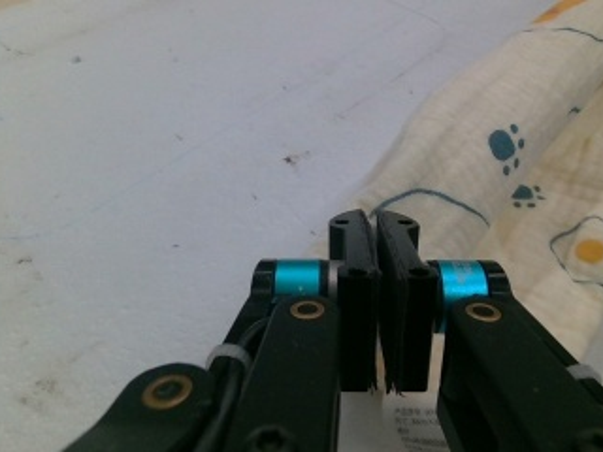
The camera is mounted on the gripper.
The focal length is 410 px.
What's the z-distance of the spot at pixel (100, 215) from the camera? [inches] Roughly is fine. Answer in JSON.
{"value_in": 7}
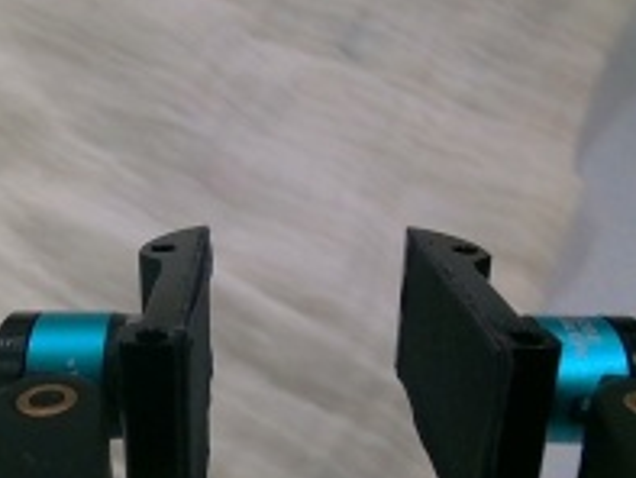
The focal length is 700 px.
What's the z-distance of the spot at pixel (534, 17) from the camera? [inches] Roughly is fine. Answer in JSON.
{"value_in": 10}
